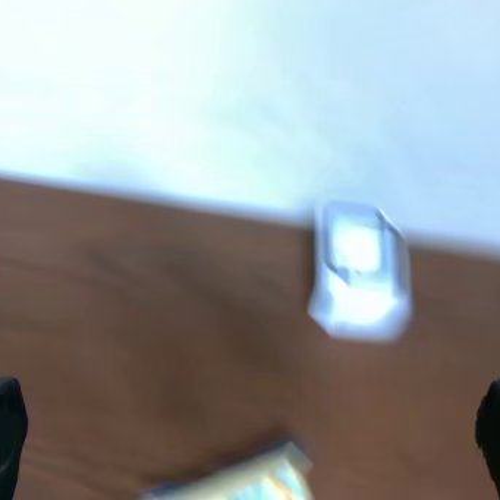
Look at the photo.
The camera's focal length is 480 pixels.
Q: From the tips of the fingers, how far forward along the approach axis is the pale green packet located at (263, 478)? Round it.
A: 0.19 metres
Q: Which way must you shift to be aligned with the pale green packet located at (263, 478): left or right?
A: right
